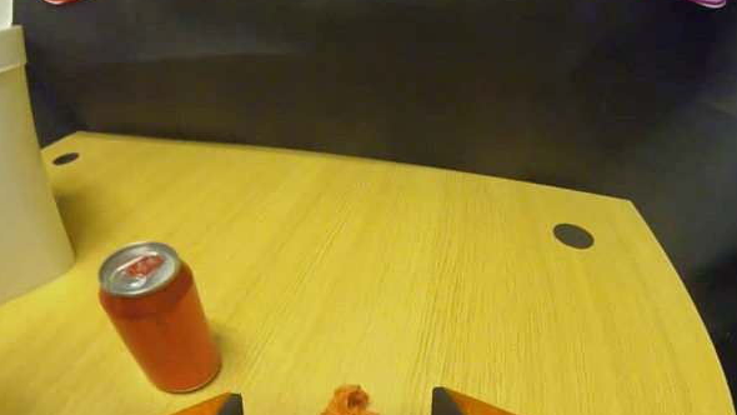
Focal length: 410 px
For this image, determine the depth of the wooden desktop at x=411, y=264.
Somewhere near 39.7 cm.

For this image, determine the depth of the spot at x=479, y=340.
Somewhere near 30.9 cm.

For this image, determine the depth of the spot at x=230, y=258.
Somewhere near 38.7 cm.

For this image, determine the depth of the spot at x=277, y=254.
Somewhere near 39.8 cm.

